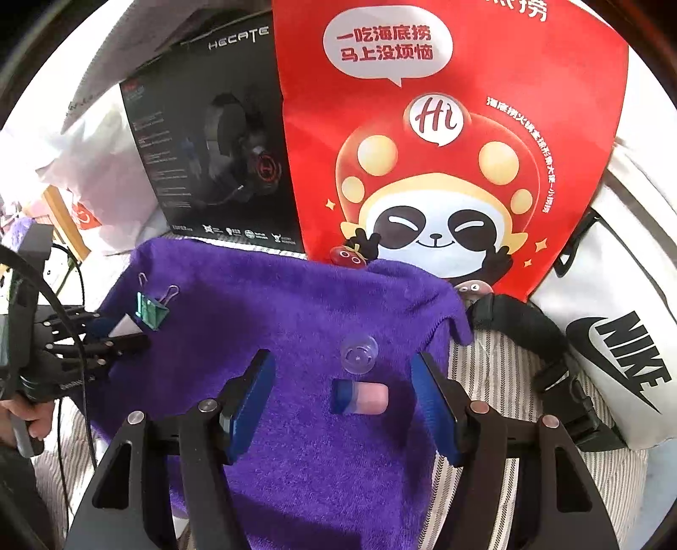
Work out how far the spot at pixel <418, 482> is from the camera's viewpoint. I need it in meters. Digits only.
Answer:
0.11
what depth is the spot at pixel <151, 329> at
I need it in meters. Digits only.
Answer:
0.21
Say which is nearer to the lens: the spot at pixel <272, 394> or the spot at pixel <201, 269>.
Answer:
spot at pixel <272, 394>
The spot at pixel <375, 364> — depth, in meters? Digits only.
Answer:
0.19
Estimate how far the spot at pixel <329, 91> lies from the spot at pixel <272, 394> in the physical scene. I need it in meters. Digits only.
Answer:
0.21
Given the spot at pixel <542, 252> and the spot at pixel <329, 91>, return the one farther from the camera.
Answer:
spot at pixel <542, 252>
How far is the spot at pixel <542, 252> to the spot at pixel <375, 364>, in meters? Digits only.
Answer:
0.16
